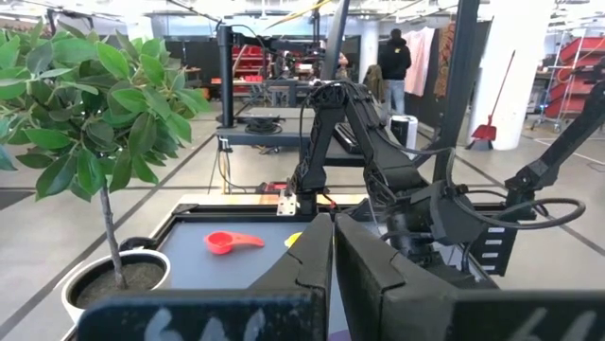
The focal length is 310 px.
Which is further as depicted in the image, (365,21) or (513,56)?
(365,21)

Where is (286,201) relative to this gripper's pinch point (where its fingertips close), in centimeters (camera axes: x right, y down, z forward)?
(-6.1, 5.8, 74.7)

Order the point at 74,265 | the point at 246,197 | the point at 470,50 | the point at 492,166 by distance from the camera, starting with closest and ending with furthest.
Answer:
the point at 470,50 < the point at 246,197 < the point at 74,265 < the point at 492,166

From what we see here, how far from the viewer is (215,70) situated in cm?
424.6

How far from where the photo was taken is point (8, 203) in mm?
2343

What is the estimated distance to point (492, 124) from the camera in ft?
11.209

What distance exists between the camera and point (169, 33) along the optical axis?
4.184m

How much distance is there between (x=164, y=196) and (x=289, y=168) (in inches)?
43.40

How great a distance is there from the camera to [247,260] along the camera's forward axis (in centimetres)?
66.7

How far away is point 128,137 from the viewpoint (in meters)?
0.297

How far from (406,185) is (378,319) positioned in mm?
385

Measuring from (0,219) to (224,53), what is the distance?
91.88 inches

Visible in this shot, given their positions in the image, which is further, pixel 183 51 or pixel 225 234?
pixel 183 51

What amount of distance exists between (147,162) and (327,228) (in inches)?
11.39

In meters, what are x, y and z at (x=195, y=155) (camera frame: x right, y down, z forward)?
(-1.200, -0.192, 3.334)

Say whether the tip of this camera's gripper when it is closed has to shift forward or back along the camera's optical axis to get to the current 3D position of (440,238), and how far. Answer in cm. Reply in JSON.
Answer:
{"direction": "forward", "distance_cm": 24.1}

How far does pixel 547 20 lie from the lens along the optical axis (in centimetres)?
306.1

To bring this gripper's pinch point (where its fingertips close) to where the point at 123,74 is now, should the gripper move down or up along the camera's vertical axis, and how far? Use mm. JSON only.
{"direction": "up", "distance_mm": 114}

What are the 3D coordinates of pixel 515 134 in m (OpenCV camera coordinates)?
(2.377, -0.434, 3.426)

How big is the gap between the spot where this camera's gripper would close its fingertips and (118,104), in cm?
26.1

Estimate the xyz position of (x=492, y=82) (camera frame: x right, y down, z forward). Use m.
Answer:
(2.051, -0.988, 3.315)

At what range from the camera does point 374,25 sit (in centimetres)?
398.9

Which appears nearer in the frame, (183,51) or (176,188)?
(176,188)

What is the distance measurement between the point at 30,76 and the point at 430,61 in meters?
3.908

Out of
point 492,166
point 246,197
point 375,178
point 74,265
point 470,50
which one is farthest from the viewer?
point 492,166

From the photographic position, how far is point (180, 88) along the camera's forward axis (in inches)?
13.52

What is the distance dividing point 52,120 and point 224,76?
925 mm
